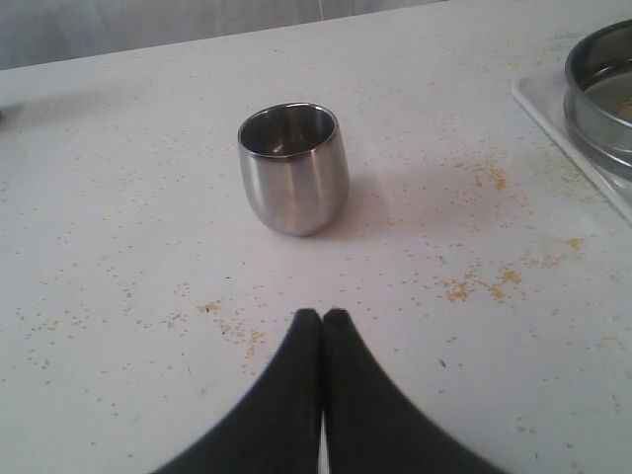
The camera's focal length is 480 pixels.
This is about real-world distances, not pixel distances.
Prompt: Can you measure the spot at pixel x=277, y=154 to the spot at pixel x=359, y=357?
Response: 0.277 m

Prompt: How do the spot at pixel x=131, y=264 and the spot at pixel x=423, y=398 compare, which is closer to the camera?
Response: the spot at pixel x=423, y=398

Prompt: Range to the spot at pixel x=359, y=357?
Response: 0.091 m

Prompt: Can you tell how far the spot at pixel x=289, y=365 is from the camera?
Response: 0.088 m

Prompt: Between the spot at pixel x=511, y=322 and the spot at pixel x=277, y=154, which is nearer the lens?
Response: the spot at pixel x=511, y=322

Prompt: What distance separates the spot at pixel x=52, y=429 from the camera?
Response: 0.265 m

